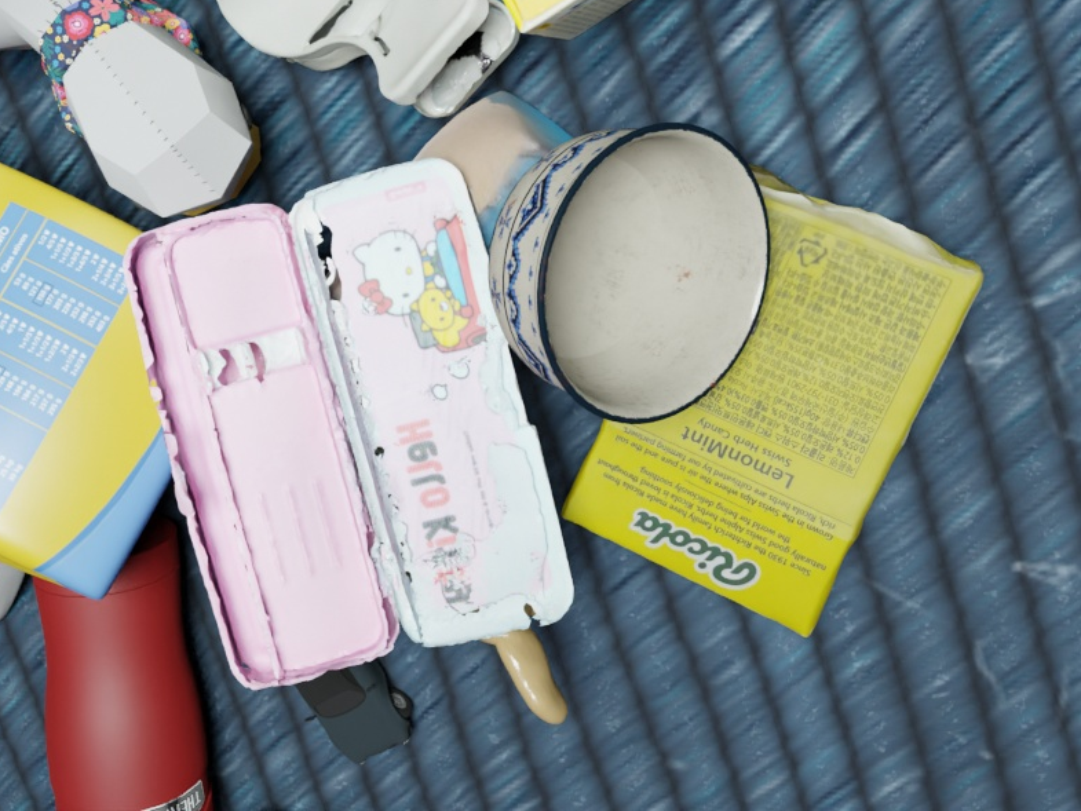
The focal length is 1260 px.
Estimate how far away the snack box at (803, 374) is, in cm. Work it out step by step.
Endpoints: (871, 213), (690, 582)
Physical span ≈ 18.1 cm
Span in pixels = √((871 − 690)² + (582 − 213)²) = 411 px
Depth = focal length × physical span / span in pixels = 1260 × 18.1 / 411 = 55.5 cm
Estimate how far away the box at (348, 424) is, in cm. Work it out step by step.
Endpoints: (331, 182), (452, 645)
Physical span ≈ 20.2 cm
Span in pixels = √((452 − 331)² + (645 − 182)²) = 479 px
Depth = focal length × physical span / span in pixels = 1260 × 20.2 / 479 = 53.1 cm
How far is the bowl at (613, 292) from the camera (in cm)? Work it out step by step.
Endpoints: (631, 128), (631, 423)
Physical span ≈ 11.7 cm
Span in pixels = 423 − 128 = 295 px
Depth = focal length × physical span / span in pixels = 1260 × 11.7 / 295 = 50.0 cm
